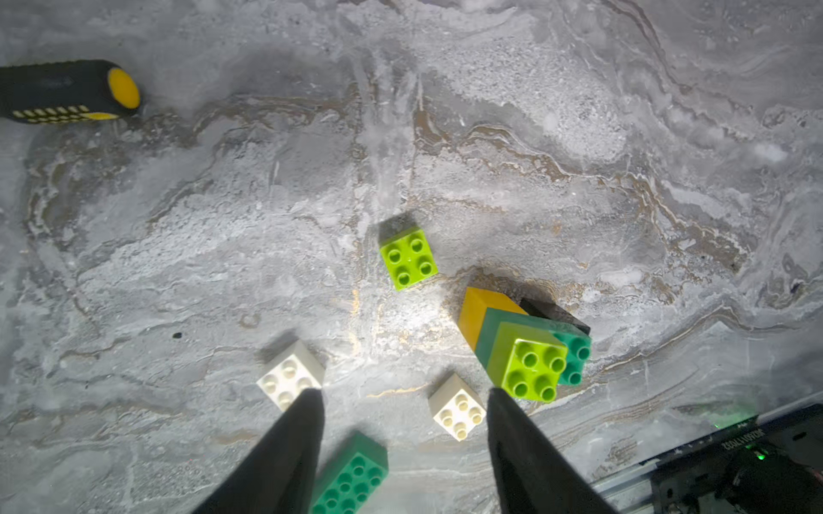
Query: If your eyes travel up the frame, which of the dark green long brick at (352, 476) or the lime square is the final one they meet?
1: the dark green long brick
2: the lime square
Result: 2
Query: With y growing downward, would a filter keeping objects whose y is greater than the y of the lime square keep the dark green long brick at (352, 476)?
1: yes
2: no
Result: 1
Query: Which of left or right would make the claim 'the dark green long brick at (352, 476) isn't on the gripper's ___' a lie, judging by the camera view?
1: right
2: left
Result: 2
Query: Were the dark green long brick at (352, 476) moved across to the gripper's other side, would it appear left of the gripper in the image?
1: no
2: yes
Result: 1
